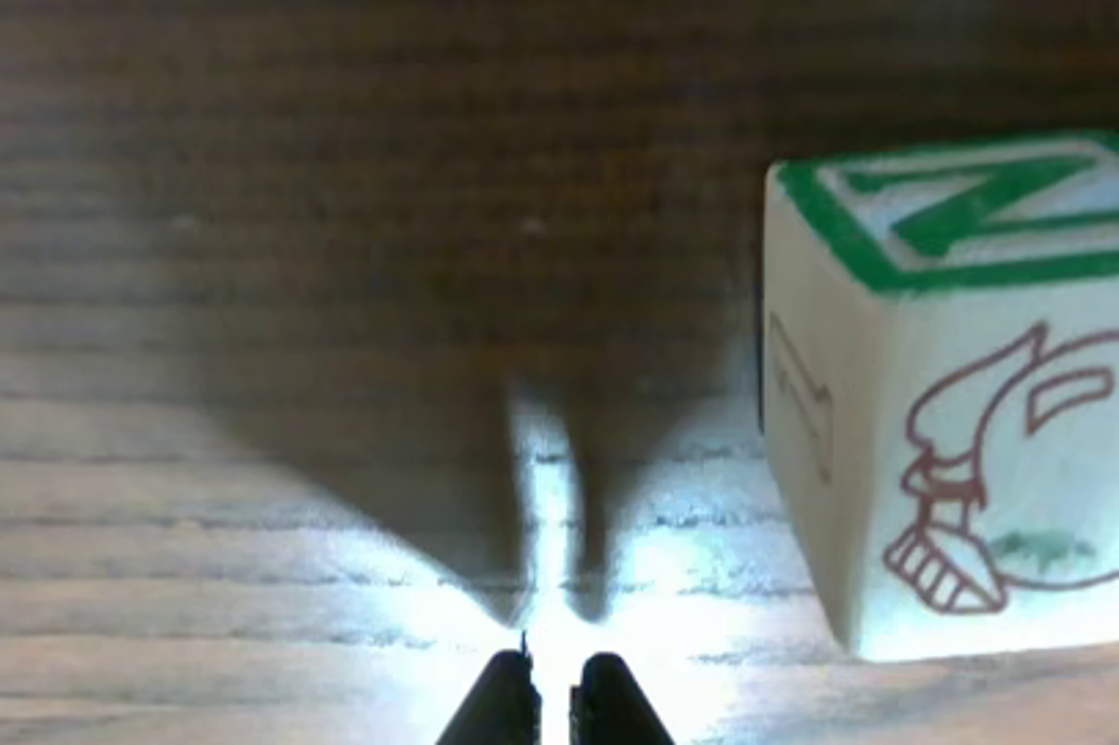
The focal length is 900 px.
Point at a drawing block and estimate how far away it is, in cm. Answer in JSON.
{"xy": [1057, 312], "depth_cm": 5.4}
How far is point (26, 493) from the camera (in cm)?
9.3
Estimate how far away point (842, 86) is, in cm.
7.5
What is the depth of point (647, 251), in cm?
8.2
